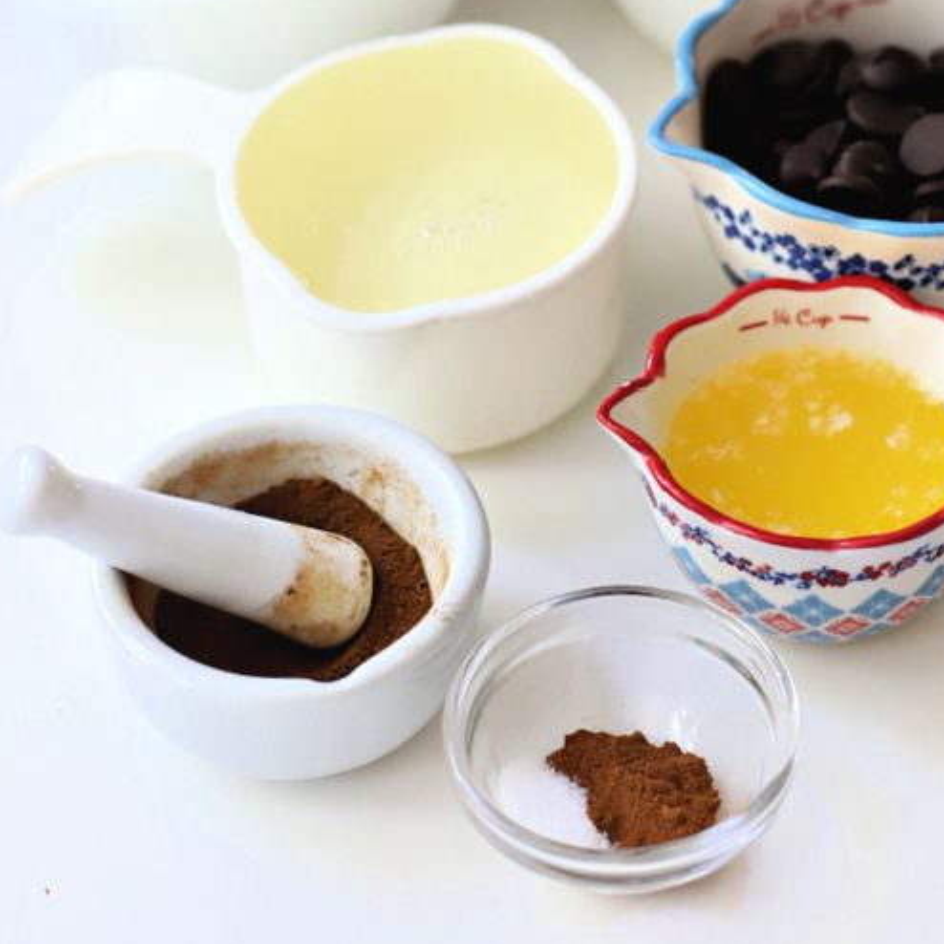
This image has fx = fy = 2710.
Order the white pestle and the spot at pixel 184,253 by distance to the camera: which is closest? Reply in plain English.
The white pestle is closest.
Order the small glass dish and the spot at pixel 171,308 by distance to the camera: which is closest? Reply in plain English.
The small glass dish is closest.
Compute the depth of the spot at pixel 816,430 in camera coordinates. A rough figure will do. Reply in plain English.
Depth: 520 mm.
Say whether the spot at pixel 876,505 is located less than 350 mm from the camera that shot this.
no
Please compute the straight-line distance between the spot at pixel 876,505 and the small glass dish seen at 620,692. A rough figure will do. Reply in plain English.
Close to 59 mm.
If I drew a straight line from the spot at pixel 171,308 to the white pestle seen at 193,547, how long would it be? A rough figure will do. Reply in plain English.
Somewhere around 112 mm.
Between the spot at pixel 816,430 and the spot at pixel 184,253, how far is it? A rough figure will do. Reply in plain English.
Looks like 158 mm.
